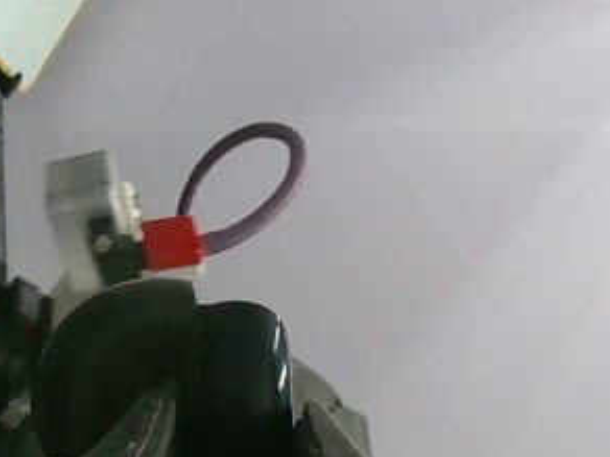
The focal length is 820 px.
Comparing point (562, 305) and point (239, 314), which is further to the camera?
point (562, 305)

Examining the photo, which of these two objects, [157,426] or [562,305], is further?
[562,305]

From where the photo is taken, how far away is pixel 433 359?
3.204 ft

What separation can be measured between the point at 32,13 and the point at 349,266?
1.458ft

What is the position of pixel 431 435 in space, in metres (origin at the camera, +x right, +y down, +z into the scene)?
(0.149, 0.246, 0.968)

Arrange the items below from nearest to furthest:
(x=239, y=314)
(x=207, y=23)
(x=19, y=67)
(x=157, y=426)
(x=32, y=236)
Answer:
(x=157, y=426)
(x=239, y=314)
(x=19, y=67)
(x=32, y=236)
(x=207, y=23)

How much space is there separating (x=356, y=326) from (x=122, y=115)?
0.371 meters

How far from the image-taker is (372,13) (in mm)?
1026

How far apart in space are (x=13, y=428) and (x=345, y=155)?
76.2 centimetres

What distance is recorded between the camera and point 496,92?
1029mm

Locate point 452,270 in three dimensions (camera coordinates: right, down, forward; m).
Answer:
(0.174, 0.051, 0.990)

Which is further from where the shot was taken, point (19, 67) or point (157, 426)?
point (19, 67)

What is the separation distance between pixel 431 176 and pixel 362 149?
8.9 cm

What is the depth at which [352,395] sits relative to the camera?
96.0cm

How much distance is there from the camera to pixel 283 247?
3.191 ft

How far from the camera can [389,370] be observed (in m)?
0.970

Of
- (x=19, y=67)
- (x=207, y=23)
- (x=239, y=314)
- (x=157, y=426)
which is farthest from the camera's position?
(x=207, y=23)

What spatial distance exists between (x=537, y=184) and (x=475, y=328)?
190mm

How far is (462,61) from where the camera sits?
1.031 m

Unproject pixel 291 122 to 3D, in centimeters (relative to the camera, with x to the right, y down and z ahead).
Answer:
(-1.8, -12.5, 99.3)

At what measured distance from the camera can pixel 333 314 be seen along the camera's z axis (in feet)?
3.182

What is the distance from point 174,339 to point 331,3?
91.8 cm

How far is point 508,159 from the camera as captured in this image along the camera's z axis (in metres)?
1.016
